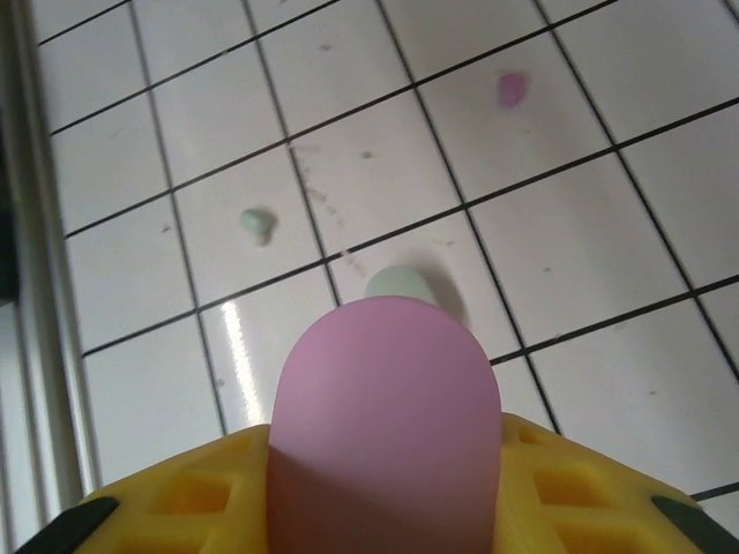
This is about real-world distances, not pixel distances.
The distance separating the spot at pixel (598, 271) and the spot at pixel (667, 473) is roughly 11.6 cm.
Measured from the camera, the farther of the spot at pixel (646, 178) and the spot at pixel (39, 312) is the spot at pixel (39, 312).
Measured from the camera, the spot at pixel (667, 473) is 24.4 cm away.
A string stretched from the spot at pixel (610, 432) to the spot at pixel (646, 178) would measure 15.4 cm.
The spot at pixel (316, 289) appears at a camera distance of 30.9 cm.
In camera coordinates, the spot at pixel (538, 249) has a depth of 28.3 cm.
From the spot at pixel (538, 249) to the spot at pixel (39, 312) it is 37.1 cm.
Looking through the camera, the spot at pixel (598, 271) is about 27.3 cm away.
